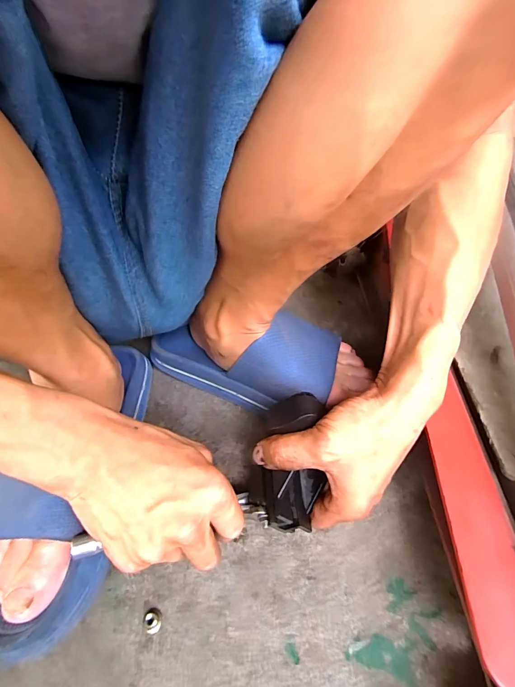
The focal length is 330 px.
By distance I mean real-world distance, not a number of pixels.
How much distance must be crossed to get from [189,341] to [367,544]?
11.37 inches

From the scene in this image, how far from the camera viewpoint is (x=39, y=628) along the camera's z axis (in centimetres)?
21.5

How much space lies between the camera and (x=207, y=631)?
0.24 m

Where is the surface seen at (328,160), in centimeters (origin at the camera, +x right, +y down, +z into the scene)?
(2.9, -7.4, 13.5)

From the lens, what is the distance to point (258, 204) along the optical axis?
162 millimetres

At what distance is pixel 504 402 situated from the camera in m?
0.29

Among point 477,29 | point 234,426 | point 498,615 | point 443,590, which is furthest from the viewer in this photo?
point 234,426

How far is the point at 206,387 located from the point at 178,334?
85 millimetres

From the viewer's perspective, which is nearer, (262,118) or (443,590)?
(262,118)

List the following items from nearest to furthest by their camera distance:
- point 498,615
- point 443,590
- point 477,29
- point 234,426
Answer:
point 477,29
point 498,615
point 443,590
point 234,426

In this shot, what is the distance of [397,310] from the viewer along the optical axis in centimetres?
27.4

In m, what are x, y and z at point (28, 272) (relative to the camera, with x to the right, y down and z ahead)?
(-0.123, -0.038, 0.180)

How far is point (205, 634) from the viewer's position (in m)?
0.24

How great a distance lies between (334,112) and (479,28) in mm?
50

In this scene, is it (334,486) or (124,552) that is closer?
(124,552)

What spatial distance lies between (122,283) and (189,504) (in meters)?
0.17

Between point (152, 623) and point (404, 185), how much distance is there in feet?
1.07

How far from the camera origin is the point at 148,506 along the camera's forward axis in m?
0.20

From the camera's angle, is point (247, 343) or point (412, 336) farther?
point (247, 343)

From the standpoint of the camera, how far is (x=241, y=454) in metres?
0.34

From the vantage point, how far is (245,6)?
10.1cm

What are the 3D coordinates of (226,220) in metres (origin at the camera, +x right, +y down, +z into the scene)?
(-0.017, -0.068, 0.185)

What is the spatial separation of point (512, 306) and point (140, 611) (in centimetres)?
39.3
